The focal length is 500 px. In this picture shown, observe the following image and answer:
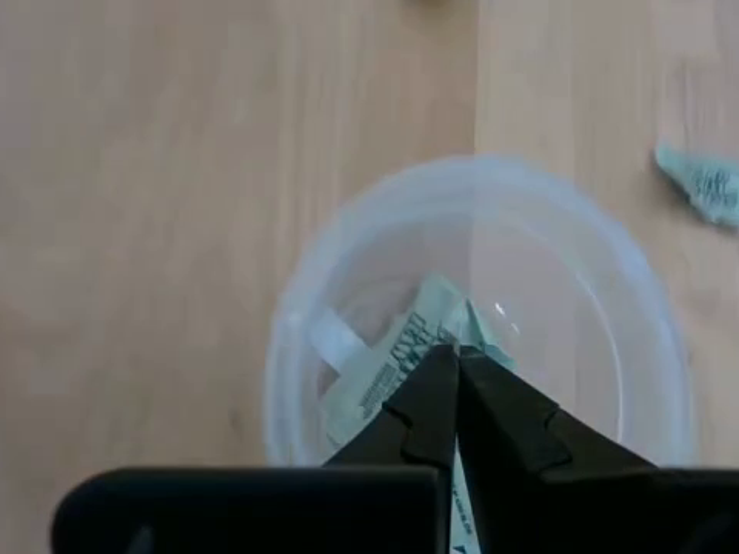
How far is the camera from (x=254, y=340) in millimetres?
145

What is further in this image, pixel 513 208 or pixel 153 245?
pixel 513 208

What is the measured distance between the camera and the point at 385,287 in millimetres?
160

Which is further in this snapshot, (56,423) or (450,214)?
(450,214)

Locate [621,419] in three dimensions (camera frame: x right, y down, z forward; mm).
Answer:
(94, 53, 178)

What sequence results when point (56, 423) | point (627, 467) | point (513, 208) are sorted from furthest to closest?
point (513, 208) → point (56, 423) → point (627, 467)

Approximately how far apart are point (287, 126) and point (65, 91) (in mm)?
61

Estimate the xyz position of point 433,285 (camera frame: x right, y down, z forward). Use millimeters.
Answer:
(20, 3, 157)

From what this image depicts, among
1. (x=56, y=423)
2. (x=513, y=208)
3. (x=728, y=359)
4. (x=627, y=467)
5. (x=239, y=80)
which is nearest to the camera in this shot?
(x=627, y=467)

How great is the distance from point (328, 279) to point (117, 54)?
8.9cm

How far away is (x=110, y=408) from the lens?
5.14 inches

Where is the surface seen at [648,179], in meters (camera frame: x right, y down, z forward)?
(0.122, -0.043, 0.209)

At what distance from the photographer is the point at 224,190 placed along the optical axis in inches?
5.95

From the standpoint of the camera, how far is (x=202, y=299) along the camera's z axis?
143mm

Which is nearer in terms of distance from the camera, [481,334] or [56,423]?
[56,423]

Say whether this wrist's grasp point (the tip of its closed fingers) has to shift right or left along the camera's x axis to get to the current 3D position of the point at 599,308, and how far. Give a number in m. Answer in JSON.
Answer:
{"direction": "right", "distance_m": 0.071}

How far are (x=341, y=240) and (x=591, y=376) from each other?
0.105m

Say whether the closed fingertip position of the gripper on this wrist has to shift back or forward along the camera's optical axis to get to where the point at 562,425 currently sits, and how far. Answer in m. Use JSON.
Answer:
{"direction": "back", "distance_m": 0.041}

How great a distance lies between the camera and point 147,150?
147mm

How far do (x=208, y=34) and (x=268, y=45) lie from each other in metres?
0.018

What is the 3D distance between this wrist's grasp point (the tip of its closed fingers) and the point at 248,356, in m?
0.063

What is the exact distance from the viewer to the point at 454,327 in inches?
6.08

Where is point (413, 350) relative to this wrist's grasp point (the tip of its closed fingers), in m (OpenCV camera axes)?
(-0.005, 0.003, 0.040)

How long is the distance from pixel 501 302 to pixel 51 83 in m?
0.150

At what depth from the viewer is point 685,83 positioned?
23.0cm

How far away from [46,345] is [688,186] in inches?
9.66

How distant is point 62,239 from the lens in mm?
136
